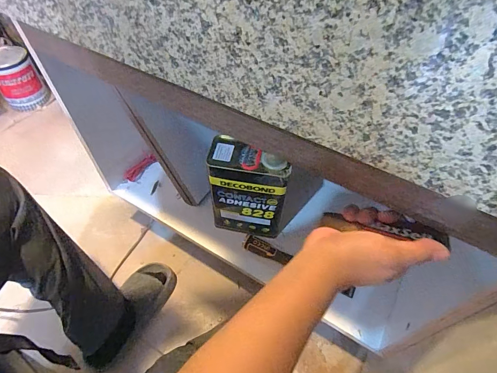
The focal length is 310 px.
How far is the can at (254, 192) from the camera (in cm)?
70.8
